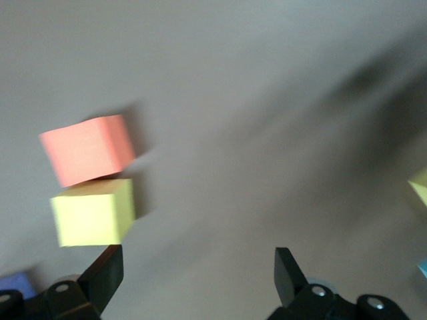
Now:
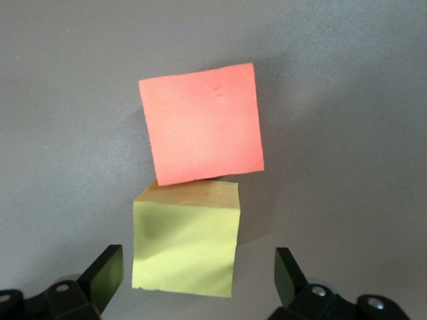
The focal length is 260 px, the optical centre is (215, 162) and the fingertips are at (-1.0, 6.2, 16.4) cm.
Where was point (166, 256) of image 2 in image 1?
[79, 225]
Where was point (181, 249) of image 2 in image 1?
[87, 219]
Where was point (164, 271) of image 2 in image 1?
[79, 233]
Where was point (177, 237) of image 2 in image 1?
[83, 213]
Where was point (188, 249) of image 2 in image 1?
[90, 219]
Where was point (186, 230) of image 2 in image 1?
[86, 209]
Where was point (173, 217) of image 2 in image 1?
[77, 203]
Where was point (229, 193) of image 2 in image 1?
[116, 185]
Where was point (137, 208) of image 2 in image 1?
[55, 201]
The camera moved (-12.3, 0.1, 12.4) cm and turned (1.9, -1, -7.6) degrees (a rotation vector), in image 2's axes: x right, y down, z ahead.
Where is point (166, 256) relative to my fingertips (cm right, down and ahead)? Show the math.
In image 1: (79, 225)
Lens distortion: small
With the camera's turn undone = (79, 225) rotated by (-1.9, 1, 7.6) degrees = (76, 215)
Shift in x = 76 - 166 = -90 px
Pixels from centre = 76 - 215 = -139 px
Depth = (focal length · move right - pixels from centre · move ahead) / shift = (260 · (-12.3) - (-139) · 12.4) / (-90) = (-3198 - (-1723.6)) / (-90) = -1474.4 / (-90) = 16.4 cm
Right of the camera = (x - centre x) · depth / focal length = (166 - 215) · 16.4 / 260 = -3.1 cm
Down from the camera = (y - centre y) · depth / focal length = (256 - 162) · 16.4 / 260 = 5.9 cm
Offset = (right, down, depth) - fingertips = (-3.1, 5.9, 16.4) - (-1.0, 6.2, 16.4) = (-2.1, -0.3, 0.0) cm
Would the fingertips close on that exact spot? maybe
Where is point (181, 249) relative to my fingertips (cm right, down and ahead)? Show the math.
In image 1: (87, 219)
Lens distortion: small
With the camera's turn undone = (87, 219) rotated by (-1.9, 1, 7.6) degrees = (85, 210)
Shift in x = 85 - 181 = -96 px
Pixels from centre = 85 - 215 = -130 px
Depth = (focal length · move right - pixels from centre · move ahead) / shift = (260 · (-12.3) - (-130) · 12.4) / (-96) = (-3198 - (-1612)) / (-96) = -1586 / (-96) = 16.5 cm
Right of the camera = (x - centre x) · depth / focal length = (181 - 215) · 16.5 / 260 = -2.2 cm
Down from the camera = (y - centre y) · depth / focal length = (249 - 162) · 16.5 / 260 = 5.5 cm
Offset = (right, down, depth) - fingertips = (-2.2, 5.5, 16.5) - (-1.0, 6.2, 16.4) = (-1.2, -0.7, 0.1) cm
Would the fingertips close on that exact spot? yes
